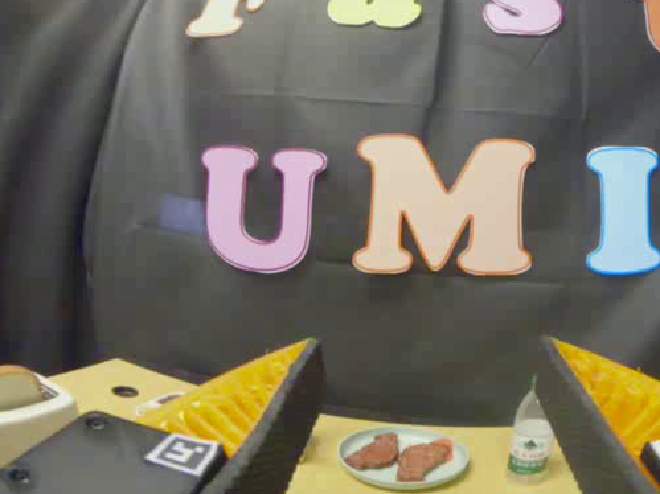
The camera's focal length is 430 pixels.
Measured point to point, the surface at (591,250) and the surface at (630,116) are 13.7in apart.
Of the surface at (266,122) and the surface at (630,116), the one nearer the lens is the surface at (630,116).
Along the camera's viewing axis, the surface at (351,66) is 34.8in out.
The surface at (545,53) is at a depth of 29.8in.
